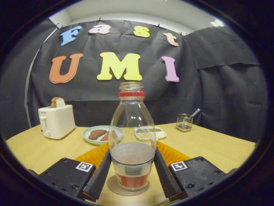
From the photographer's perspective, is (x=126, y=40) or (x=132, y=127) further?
(x=126, y=40)

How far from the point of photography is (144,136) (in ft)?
0.316

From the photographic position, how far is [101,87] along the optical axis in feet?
2.013

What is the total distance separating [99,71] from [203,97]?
1.089 metres

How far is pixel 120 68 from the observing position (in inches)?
26.29

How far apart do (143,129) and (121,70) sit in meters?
0.668

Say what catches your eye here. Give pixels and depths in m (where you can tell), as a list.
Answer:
- small white dish (160,132): 0.452 m
- pale green plate (89,137)
- round grey coaster (114,187)
- clear bottle (132,123)
- wire holder (184,122)
- wooden table (211,146)

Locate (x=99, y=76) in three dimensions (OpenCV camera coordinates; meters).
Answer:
(-0.270, -0.222, 0.613)

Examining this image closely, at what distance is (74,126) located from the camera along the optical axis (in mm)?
435

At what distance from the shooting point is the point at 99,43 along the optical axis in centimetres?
62.4

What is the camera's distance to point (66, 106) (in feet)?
1.222

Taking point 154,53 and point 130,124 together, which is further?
point 154,53

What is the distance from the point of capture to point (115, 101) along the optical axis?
2.062 feet

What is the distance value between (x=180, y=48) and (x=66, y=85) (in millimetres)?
1268

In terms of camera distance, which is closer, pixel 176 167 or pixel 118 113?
pixel 176 167

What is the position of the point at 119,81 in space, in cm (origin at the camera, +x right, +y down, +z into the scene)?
(-12.8, -17.8, 65.6)

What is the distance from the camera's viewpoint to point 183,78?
849 millimetres

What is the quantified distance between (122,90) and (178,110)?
0.822 meters
